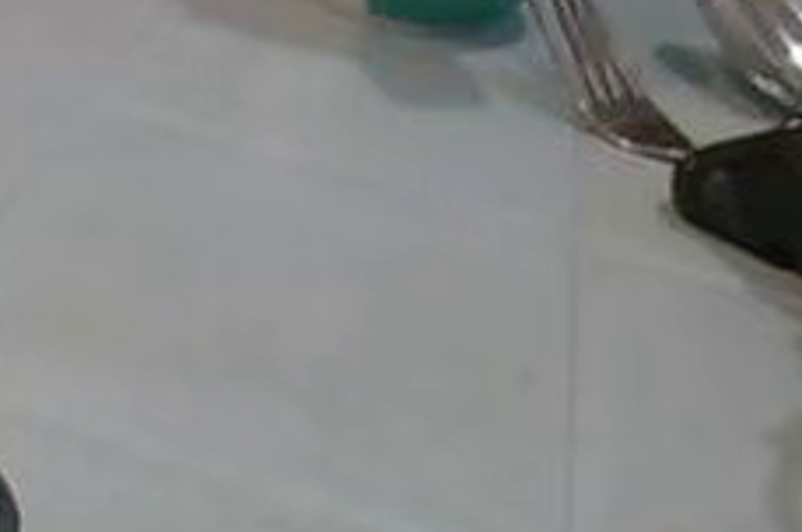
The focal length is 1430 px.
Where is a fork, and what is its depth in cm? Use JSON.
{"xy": [614, 106], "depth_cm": 34.9}
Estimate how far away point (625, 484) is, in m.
0.230
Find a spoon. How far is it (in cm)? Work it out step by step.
Pixel: (775, 50)
Edge pixels: (738, 72), (799, 10)
Apparent span = √((799 − 738)² + (72 − 10)²) = 87 px
True span ≈ 2.2 cm
Distance = focal length × true span ÷ apparent span = 1430 × 2.2 ÷ 87 = 36.2 cm
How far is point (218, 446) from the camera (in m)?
0.223
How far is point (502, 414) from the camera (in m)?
0.242
